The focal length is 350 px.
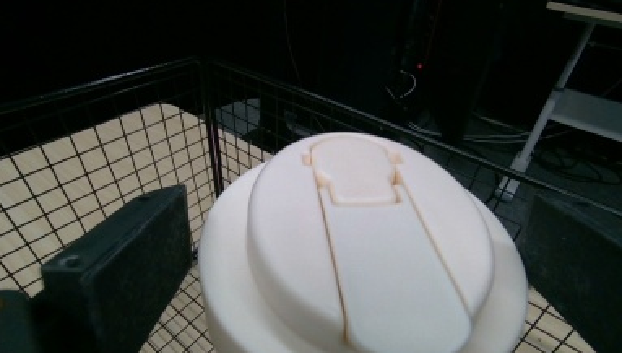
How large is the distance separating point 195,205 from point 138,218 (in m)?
0.298

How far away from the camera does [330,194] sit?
81 mm

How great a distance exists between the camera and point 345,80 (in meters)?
1.519

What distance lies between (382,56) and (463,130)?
469mm

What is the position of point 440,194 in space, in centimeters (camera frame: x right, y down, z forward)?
(3.0, 0.4, 8.2)

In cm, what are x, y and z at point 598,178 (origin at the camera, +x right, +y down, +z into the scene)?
(136.1, 0.8, 163.1)

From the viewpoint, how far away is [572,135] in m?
1.739

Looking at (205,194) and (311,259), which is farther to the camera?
(205,194)

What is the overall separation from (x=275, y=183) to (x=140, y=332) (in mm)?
41

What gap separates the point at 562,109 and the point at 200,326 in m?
1.745

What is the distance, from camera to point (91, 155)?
41.1cm

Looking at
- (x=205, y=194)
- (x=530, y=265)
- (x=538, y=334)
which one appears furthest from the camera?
(x=205, y=194)

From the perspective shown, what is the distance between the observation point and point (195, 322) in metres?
0.257

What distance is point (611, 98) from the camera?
1.502 m

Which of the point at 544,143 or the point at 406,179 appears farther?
the point at 544,143

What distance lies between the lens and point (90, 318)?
5.6 centimetres

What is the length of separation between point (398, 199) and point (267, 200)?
0.105 feet

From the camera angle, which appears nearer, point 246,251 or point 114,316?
point 114,316

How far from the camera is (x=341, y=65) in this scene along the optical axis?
1.493 m

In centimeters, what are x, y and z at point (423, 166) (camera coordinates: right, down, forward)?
(2.9, -0.3, 9.0)

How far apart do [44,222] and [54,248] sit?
0.130 feet

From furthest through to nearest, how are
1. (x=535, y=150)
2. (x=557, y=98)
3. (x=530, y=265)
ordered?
(x=535, y=150), (x=557, y=98), (x=530, y=265)

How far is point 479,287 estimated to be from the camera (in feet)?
0.223
